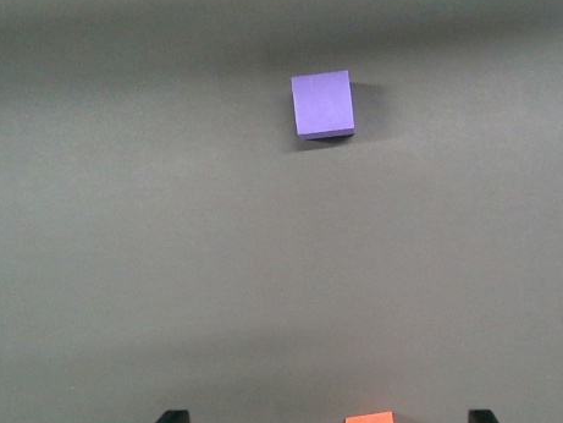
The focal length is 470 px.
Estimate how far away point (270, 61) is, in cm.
54.8
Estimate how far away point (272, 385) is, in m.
0.610
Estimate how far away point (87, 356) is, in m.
0.609
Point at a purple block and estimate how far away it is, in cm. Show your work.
Location: (321, 95)
Edges: (319, 73), (326, 137)
Apparent size = √((326 − 319)² + (137 − 73)²) = 64 px
True size ≈ 6.7 cm
Distance from the camera = focal length × true size / apparent size = 470 × 6.7 / 64 = 49.2 cm
